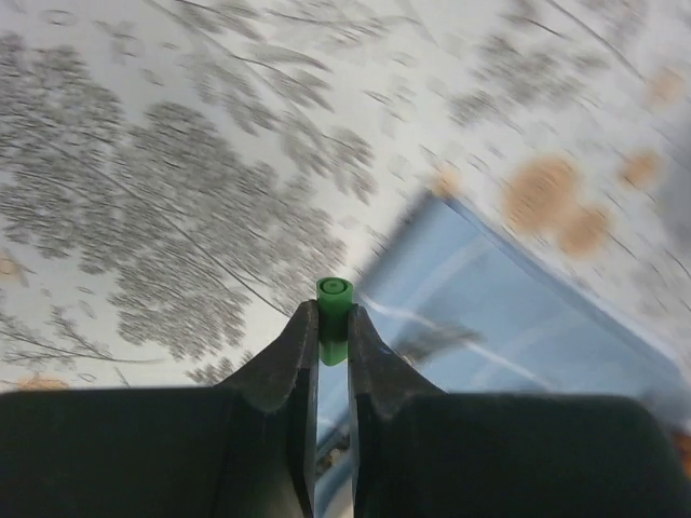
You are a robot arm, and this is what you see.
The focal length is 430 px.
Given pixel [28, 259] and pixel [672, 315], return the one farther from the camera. pixel [672, 315]
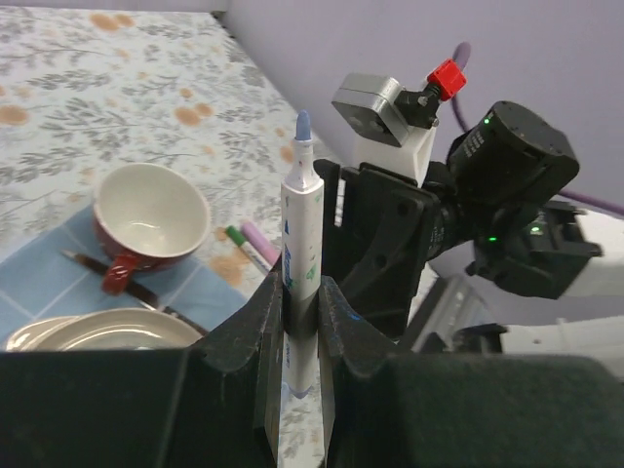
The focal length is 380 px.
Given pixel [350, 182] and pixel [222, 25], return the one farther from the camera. pixel [222, 25]
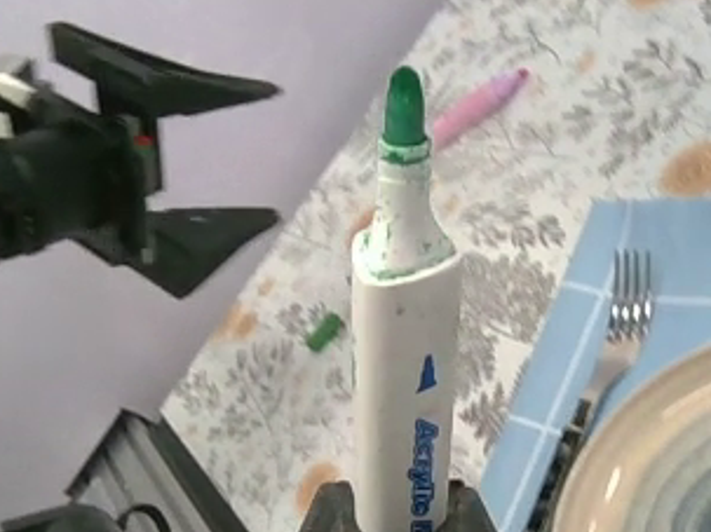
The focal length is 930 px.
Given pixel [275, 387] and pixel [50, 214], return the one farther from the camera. pixel [275, 387]
